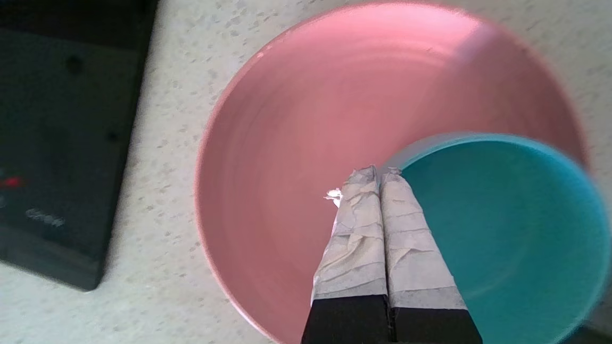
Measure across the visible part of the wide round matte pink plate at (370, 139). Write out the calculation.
Real size ≈ 18.7 cm
Edge pixels: (205, 248), (517, 43)
Apparent size = √((517 − 205)² + (248 − 43)²) = 373 px
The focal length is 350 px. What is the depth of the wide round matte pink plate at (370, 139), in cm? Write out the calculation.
Depth = focal length × real size / apparent size = 350 × 18.7 / 373 = 17.5 cm
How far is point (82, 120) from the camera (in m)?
0.202
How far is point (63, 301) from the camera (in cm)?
24.1
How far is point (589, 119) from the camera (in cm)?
19.0
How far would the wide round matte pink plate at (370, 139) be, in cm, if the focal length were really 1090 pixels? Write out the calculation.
Depth = focal length × real size / apparent size = 1090 × 18.7 / 373 = 54.6 cm
